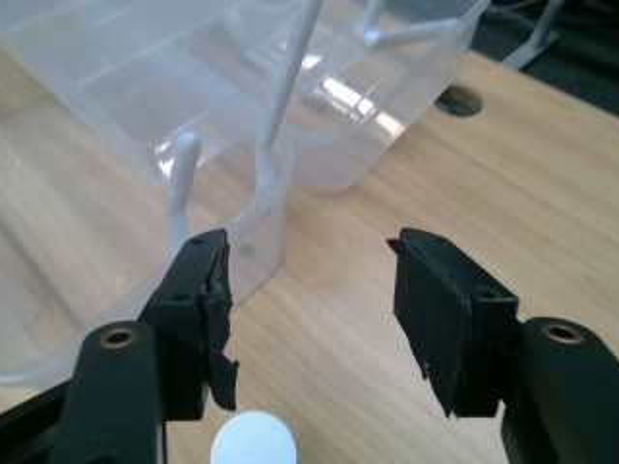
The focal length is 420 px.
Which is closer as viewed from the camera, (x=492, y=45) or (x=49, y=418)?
(x=49, y=418)

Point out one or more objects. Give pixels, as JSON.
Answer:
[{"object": "clear box", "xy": [14, 223]}]

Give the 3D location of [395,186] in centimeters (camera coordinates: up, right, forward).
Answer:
(3.8, 7.1, 35.7)

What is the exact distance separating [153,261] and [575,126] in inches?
15.63

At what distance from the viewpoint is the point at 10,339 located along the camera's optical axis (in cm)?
26.5

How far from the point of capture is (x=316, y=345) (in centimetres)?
27.7

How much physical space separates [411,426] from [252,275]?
0.132 meters

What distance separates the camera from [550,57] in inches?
62.99

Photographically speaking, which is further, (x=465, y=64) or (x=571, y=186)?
(x=465, y=64)

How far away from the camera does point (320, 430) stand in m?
0.247

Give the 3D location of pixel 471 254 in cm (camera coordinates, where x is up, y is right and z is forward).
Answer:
(-1.7, 12.0, 32.3)

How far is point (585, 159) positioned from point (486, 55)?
140.3 centimetres

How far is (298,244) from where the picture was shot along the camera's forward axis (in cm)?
32.0

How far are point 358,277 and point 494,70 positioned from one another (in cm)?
29.6

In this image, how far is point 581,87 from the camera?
1505 mm

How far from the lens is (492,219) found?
0.343 meters

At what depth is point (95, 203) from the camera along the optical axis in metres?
0.331

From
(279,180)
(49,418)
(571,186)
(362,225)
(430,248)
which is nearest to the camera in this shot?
(49,418)
